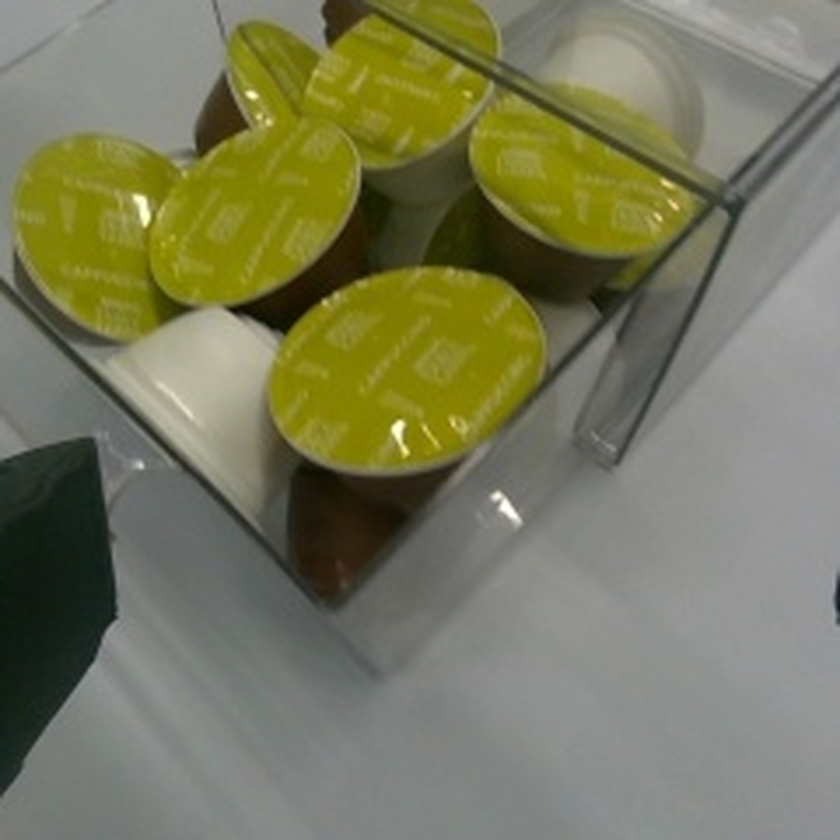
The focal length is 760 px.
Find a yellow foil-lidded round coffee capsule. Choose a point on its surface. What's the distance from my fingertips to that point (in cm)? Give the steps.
Where the fingertips would meet: at (464, 478), depth ≈ 11.2 cm
Yellow foil-lidded round coffee capsule: at (92, 183), depth ≈ 17.3 cm
Ahead = object depth - fingertip depth = 17.3 - 11.2 = 6.1 cm
Right of the fingertips ≈ -8.0 cm
Down from the fingertips ≈ -6.3 cm
Distance = √(ahead² + right² + down²) = √(6.1² + (-8.0)² + (-6.3)²) = 11.9 cm
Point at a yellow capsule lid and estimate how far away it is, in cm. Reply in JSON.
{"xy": [589, 201], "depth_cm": 16.8}
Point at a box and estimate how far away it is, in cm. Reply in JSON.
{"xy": [131, 61], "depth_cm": 19.3}
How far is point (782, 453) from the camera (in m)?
0.229
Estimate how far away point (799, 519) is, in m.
0.219
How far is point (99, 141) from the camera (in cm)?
17.7
